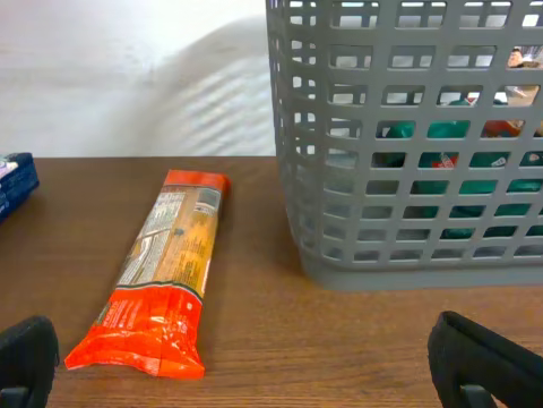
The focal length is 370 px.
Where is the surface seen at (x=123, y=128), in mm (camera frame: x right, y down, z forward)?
(-243, -124, 591)

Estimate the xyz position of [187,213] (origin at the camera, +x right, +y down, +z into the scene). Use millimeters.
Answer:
(-91, 10, 391)

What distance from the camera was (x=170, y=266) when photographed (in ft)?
1.037

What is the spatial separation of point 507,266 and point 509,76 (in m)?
0.191

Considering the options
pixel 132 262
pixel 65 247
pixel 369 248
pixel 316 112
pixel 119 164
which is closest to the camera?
pixel 316 112

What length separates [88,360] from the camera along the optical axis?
0.262 m

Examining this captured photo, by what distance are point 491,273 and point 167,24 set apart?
0.504 meters

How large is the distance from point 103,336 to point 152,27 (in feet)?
1.435

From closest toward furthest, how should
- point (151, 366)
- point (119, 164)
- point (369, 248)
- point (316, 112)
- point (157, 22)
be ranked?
point (316, 112) → point (151, 366) → point (369, 248) → point (157, 22) → point (119, 164)

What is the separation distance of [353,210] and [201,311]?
159 mm

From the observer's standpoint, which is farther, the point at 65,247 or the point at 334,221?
the point at 65,247

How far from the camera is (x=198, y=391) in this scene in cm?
25.8

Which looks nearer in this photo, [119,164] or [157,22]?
[157,22]

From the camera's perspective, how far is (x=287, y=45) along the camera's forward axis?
23.5 cm

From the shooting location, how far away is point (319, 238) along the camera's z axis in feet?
1.021

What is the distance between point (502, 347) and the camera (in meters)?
0.075

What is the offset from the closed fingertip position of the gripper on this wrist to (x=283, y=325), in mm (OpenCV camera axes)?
(16, 69, 218)

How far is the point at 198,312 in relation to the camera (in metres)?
0.290

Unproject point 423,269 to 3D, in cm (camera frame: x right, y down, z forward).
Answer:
(13.5, 5.8, 33.4)

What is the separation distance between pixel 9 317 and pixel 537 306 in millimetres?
471

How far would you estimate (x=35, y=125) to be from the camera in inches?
22.78

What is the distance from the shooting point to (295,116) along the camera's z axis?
0.270 metres

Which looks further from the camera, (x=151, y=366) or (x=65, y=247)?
(x=65, y=247)

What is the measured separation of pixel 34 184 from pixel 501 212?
1.790 ft

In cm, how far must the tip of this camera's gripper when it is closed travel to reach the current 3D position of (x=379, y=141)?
18.0

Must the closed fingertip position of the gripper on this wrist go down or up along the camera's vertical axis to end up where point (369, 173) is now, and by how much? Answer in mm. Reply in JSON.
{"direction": "up", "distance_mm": 55}

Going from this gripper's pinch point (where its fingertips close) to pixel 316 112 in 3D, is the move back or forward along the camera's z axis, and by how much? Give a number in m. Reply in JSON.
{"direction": "forward", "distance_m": 0.146}
